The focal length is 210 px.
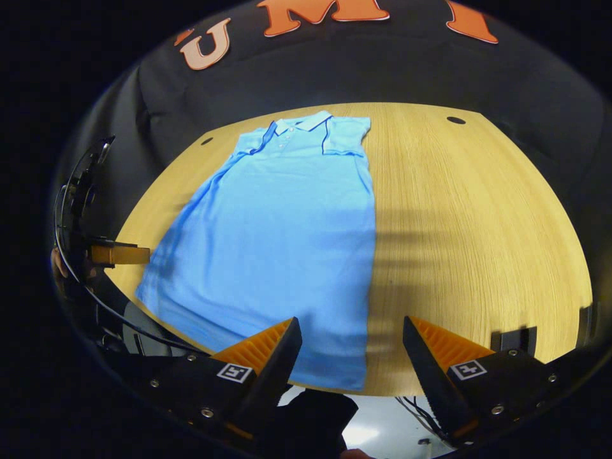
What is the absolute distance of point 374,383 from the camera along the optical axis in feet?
0.399

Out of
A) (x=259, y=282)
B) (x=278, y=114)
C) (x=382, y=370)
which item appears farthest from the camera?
(x=278, y=114)

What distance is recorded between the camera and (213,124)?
2.307ft

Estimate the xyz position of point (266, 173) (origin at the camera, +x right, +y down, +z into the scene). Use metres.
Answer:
(-0.072, -0.112, 0.346)

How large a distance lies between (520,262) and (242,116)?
0.909 meters

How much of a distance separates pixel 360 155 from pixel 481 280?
26.8 cm

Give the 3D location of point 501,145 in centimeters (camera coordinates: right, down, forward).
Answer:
(41.7, -22.8, 25.6)

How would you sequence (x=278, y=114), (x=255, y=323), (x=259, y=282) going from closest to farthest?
(x=255, y=323) < (x=259, y=282) < (x=278, y=114)

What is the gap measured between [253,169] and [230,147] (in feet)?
0.706

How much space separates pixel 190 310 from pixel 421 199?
13.44 inches

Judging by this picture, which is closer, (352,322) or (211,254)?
(352,322)

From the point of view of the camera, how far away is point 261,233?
0.259 meters

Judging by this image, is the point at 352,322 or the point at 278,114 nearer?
the point at 352,322

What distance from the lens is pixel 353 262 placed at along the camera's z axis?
202 mm

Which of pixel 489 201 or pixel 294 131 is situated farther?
pixel 294 131

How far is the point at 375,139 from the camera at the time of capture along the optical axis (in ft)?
1.130

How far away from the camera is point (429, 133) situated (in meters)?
0.325

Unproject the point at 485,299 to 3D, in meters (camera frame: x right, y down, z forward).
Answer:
(0.172, 0.080, 0.131)

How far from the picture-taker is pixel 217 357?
0.083 metres

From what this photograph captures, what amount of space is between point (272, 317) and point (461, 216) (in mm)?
253

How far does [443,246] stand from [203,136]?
93.3cm

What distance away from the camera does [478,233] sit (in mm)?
175

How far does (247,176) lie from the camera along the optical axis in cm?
35.6
